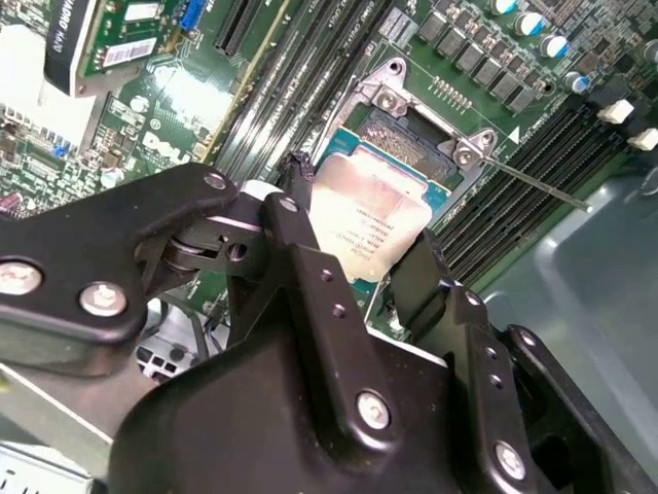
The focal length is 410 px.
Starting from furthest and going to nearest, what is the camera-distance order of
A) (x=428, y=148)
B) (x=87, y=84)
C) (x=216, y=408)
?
1. (x=428, y=148)
2. (x=87, y=84)
3. (x=216, y=408)

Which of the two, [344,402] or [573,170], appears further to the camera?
[573,170]

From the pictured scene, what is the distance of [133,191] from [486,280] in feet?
0.669

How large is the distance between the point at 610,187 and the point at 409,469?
0.199 meters

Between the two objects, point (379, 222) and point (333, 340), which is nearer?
point (333, 340)

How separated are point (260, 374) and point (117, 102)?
0.610 ft

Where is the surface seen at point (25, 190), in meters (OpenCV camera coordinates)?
(-0.173, -0.030, 0.230)

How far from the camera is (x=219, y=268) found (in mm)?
108

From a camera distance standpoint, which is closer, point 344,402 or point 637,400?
point 344,402

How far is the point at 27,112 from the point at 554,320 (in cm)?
27.4

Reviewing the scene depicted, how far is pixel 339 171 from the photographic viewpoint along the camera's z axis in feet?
0.454

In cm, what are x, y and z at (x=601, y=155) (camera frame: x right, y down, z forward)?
(13.2, -4.2, 19.3)

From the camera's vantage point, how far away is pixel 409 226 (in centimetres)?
14.9

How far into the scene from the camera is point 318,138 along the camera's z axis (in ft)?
0.658

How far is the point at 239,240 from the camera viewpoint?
106mm

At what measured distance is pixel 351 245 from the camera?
0.500 feet

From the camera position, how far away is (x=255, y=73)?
0.187 meters

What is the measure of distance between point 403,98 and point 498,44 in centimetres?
4.5

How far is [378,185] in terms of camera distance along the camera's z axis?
0.141 m

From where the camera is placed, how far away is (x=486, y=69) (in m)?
0.174

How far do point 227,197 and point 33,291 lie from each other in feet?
0.179

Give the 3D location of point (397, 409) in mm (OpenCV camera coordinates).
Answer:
(11, 27, 66)

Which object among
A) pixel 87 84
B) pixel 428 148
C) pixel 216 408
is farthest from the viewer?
pixel 428 148
